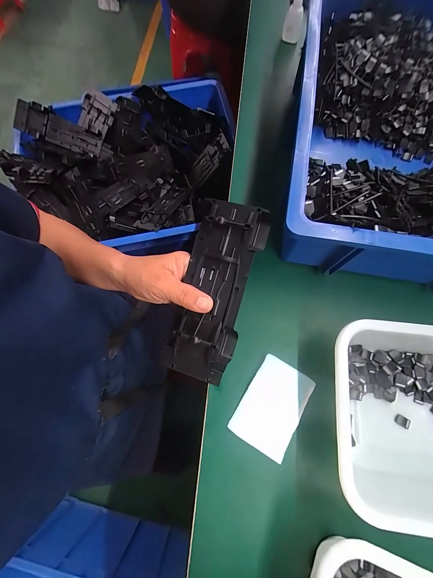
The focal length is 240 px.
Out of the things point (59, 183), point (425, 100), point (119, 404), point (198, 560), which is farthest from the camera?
point (59, 183)

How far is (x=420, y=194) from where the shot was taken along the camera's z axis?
0.27 m

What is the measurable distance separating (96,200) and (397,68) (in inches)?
24.63

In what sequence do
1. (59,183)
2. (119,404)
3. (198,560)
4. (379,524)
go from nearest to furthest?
(379,524)
(198,560)
(119,404)
(59,183)

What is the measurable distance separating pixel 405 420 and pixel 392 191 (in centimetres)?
26.7

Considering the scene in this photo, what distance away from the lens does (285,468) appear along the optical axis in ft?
0.91

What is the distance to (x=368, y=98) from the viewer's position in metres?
0.37

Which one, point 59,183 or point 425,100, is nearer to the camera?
point 425,100

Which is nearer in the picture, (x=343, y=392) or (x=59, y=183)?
(x=343, y=392)

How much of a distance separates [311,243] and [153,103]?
0.67 m

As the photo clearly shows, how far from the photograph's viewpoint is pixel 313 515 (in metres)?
0.26

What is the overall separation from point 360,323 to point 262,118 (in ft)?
1.62

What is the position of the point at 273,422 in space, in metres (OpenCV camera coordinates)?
(0.068, 0.160, 0.288)

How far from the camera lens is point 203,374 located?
265mm

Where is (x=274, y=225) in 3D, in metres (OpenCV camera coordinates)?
(0.117, -0.127, 0.485)

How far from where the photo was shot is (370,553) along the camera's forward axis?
0.677 ft

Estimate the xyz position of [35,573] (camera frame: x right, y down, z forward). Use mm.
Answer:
(-442, 693, 587)

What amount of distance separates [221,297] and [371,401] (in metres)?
0.23

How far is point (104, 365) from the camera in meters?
0.29

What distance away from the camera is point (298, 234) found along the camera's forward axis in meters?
0.24

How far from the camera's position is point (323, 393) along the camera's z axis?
0.31 metres

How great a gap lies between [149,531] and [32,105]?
1.32m
